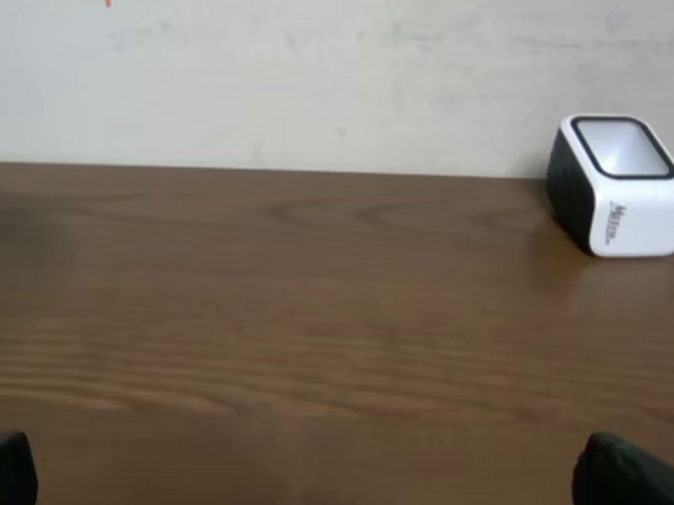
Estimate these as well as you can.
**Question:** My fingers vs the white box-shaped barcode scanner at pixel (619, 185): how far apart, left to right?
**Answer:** 24.8 cm to the right

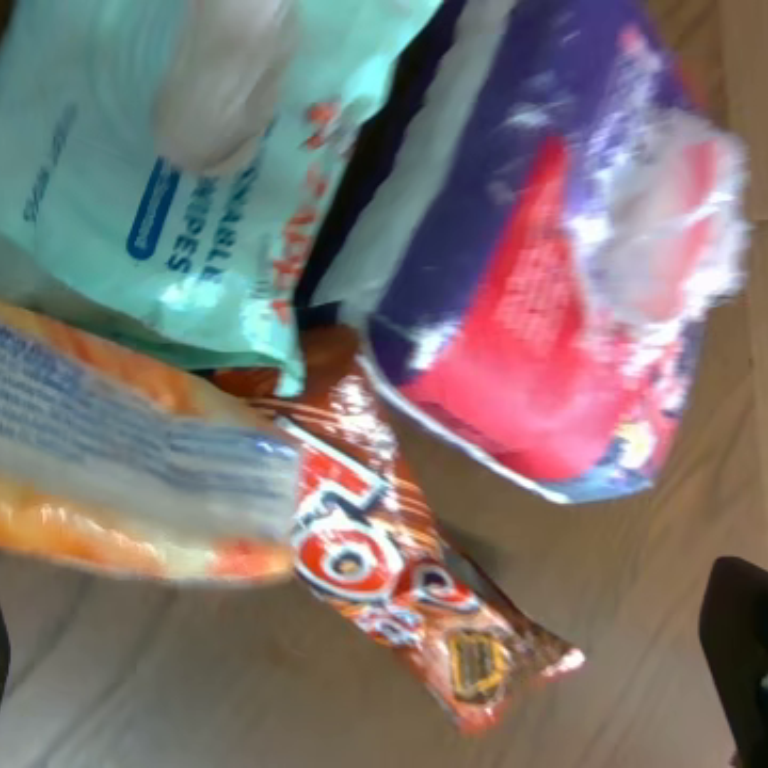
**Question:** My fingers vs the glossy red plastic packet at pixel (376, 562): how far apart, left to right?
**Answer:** 1.0 cm to the right

